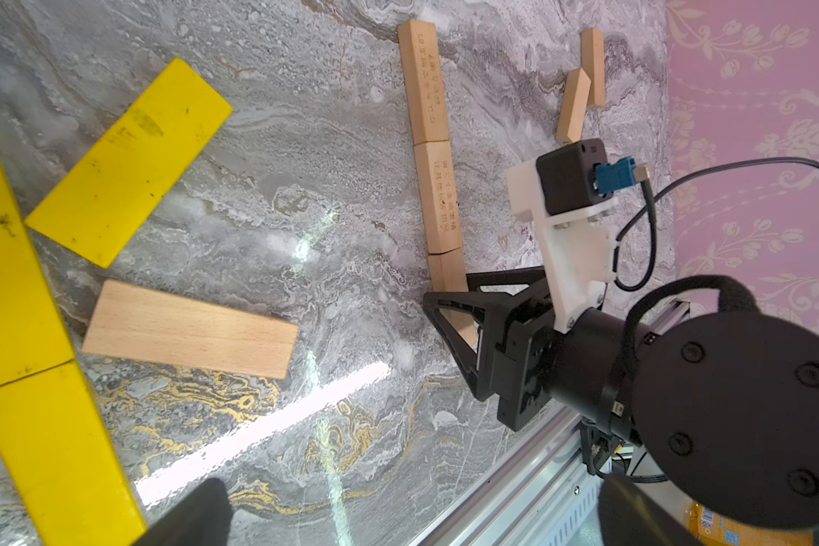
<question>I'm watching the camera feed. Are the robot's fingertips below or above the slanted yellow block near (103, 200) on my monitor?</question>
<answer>below</answer>
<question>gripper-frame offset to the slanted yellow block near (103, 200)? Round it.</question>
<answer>13 centimeters to the left; 4 centimeters up; 9 centimeters forward</answer>
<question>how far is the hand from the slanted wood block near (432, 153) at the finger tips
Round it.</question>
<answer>roughly 22 centimeters</answer>
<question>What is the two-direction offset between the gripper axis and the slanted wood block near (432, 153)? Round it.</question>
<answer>1 centimeter to the right; 4 centimeters up</answer>
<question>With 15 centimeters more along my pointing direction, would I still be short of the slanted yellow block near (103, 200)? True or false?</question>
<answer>false</answer>
